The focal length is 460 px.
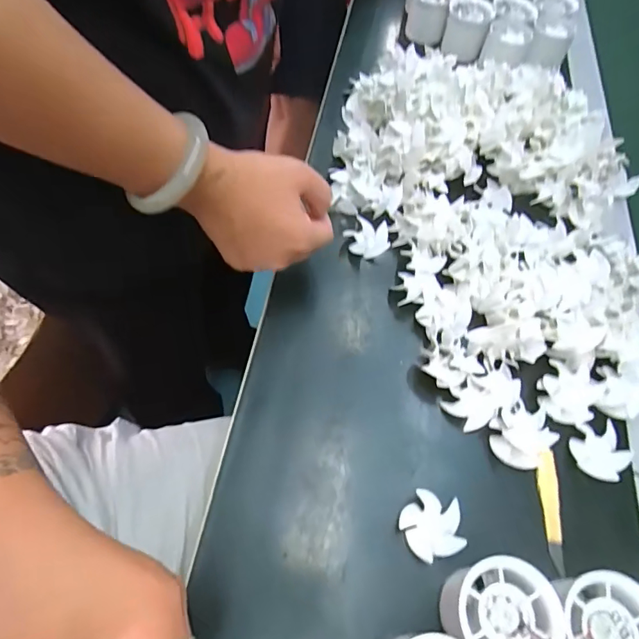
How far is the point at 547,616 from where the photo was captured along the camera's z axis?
10.13 inches

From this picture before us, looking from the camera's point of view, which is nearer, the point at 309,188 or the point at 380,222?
the point at 309,188

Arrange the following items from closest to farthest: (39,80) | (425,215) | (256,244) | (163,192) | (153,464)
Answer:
(39,80), (163,192), (256,244), (425,215), (153,464)

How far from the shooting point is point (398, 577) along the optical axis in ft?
1.012

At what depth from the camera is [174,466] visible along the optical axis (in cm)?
47.6

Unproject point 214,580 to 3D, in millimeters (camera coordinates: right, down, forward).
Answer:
(-70, 175, 310)

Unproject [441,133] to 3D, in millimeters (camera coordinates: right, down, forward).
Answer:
(115, -176, 440)

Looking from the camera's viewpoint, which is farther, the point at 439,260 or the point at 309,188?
the point at 439,260

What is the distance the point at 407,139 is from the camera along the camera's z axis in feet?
1.412

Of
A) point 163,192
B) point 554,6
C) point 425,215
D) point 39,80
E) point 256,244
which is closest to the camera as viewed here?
point 39,80

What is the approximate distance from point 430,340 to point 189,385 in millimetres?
539

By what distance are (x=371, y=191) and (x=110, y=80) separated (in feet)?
0.858

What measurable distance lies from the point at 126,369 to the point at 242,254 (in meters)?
0.493

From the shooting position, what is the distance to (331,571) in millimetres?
316

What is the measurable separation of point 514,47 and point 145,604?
62.8 cm

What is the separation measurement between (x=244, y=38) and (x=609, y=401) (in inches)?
14.91

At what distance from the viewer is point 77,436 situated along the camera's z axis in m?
0.497

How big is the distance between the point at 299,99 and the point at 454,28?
338 millimetres

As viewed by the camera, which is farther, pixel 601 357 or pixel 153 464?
pixel 153 464

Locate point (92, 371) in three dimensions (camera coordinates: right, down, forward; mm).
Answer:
(-357, 82, 731)

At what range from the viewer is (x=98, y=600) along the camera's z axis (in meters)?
0.198

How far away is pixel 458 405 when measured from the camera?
0.358 meters

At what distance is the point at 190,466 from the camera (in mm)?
478
